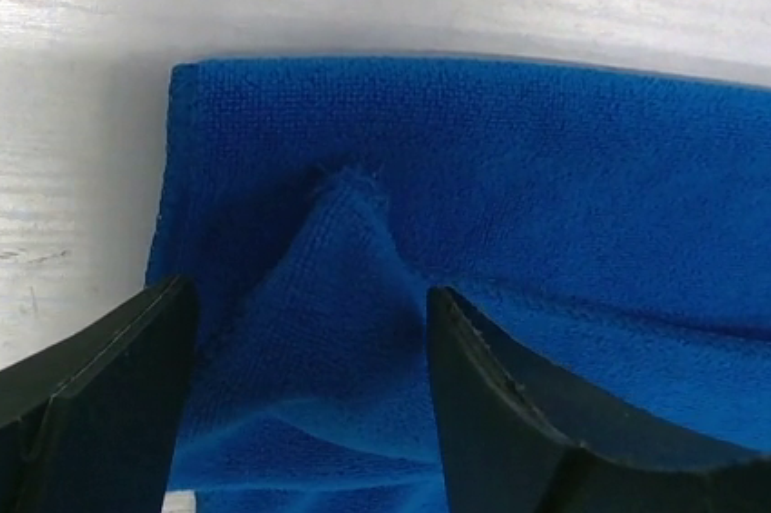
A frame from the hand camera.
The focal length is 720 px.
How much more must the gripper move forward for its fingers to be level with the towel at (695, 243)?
Roughly 3.1 cm ahead of the tips.
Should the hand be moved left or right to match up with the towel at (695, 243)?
Right, judging by the image.
